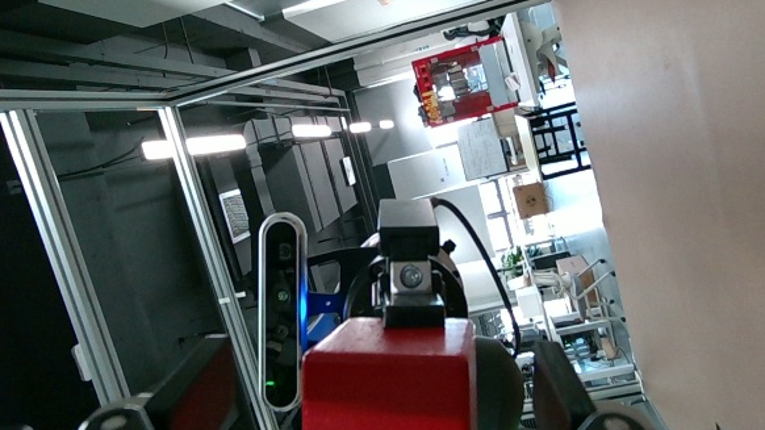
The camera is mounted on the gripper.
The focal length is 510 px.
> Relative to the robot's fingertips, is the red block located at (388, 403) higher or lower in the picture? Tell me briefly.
The red block located at (388, 403) is lower in the picture.
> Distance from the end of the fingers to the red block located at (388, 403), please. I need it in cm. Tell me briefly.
1.9cm from the fingertips.
